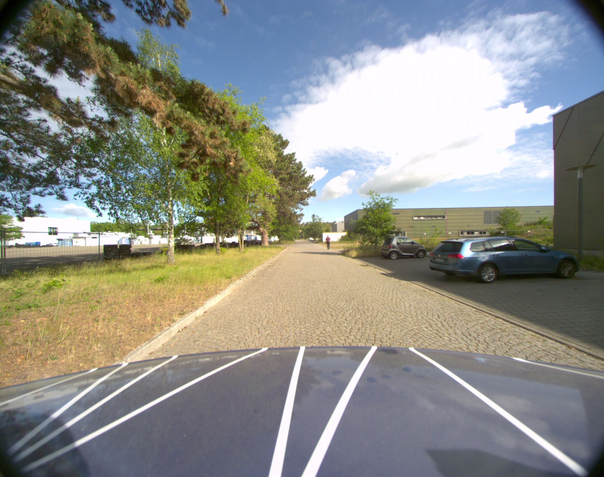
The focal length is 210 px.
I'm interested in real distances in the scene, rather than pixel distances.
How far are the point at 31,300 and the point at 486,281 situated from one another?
1221 centimetres

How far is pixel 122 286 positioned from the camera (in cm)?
620

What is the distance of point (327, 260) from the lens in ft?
49.2

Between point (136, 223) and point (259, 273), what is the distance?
268 inches

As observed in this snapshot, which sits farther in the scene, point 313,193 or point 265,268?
point 313,193

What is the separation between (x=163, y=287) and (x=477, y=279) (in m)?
9.49

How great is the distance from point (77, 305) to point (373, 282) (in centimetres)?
810

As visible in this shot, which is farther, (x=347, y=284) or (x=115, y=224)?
(x=115, y=224)

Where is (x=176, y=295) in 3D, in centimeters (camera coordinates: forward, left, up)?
(516, 309, -132)

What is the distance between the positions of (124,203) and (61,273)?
3.60m

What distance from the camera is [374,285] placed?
23.9 ft

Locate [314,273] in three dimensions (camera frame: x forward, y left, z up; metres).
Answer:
(9.88, -0.52, -1.50)

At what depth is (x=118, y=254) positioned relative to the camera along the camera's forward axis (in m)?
12.7

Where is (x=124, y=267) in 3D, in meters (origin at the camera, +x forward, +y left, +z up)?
(9.54, 8.04, -1.20)

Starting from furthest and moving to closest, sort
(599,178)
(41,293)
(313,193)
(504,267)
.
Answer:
(313,193), (599,178), (504,267), (41,293)

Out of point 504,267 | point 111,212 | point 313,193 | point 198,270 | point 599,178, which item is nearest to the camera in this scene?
point 504,267

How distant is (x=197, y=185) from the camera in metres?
5.98

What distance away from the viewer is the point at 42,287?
5299 millimetres

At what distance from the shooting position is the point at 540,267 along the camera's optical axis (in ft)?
22.2

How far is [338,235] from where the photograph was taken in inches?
2181

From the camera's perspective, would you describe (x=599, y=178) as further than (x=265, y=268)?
Yes

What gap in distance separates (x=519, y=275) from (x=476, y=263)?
1.38 m

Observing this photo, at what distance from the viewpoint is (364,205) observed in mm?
18605
